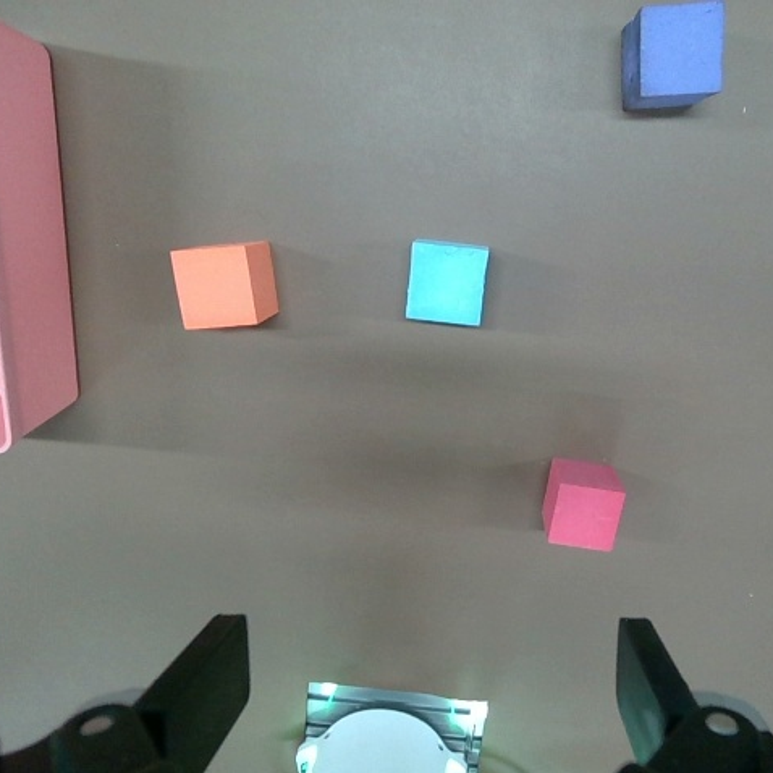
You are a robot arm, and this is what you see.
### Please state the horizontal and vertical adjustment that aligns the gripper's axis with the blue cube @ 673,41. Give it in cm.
It's 15.1 centimeters to the right and 28.9 centimeters up.

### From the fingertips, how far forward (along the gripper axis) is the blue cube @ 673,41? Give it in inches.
Roughly 12.0 inches.

